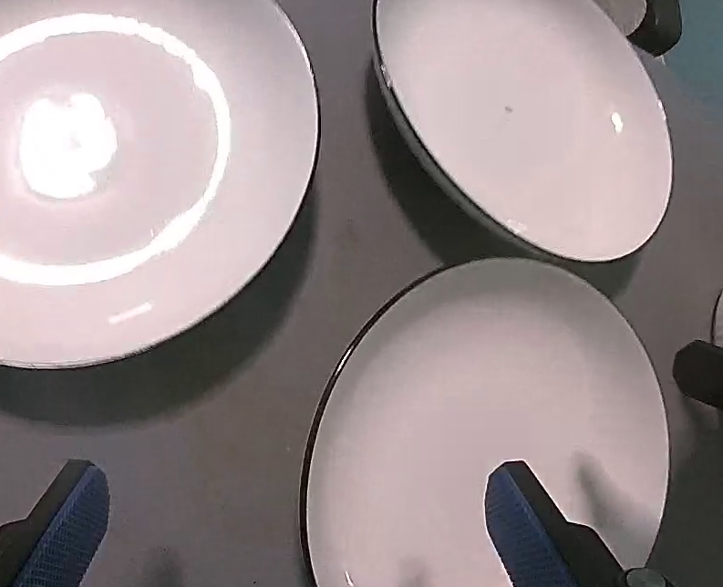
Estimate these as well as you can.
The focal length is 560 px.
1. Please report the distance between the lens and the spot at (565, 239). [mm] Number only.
230
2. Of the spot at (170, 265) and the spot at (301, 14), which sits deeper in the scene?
spot at (301, 14)
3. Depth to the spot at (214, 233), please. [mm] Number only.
179
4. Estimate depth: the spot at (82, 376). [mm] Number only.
170
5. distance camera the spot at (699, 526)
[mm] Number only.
267
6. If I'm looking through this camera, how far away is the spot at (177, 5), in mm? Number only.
186
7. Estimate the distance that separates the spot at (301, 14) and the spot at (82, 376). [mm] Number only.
177
